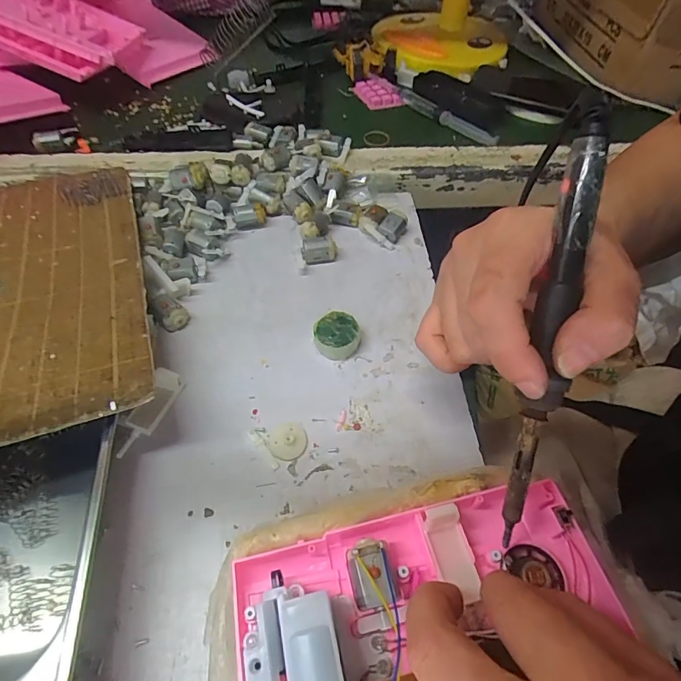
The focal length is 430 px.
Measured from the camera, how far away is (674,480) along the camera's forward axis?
0.26 m

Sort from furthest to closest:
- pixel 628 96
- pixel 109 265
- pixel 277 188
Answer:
1. pixel 628 96
2. pixel 277 188
3. pixel 109 265

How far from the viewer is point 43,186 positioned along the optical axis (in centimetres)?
38.1

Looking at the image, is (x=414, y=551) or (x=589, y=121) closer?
(x=414, y=551)

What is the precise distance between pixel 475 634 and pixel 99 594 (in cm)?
18.4

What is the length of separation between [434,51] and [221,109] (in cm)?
29.8

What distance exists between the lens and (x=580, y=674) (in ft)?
0.41

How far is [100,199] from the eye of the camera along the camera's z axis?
36.7 centimetres

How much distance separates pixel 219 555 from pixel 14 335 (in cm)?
18.1

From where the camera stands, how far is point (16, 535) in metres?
0.23

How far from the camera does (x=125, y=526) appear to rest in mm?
240

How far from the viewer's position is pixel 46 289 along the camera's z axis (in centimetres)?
29.4

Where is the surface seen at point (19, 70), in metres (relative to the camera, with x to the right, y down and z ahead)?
(-0.347, -0.291, 0.467)

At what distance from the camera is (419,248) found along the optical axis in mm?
382

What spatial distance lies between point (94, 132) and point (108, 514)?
0.42 meters

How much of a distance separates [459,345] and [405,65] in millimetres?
507

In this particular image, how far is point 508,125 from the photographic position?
52.1 cm

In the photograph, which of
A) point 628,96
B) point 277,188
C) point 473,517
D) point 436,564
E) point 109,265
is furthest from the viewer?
point 628,96

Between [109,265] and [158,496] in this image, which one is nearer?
[158,496]

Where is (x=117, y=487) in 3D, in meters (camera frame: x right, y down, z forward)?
(-0.131, 0.086, 0.253)

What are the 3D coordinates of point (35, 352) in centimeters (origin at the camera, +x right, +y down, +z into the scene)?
(-17.9, 0.7, 25.3)

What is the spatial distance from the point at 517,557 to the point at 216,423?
7.35 inches

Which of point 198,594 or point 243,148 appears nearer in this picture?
point 198,594
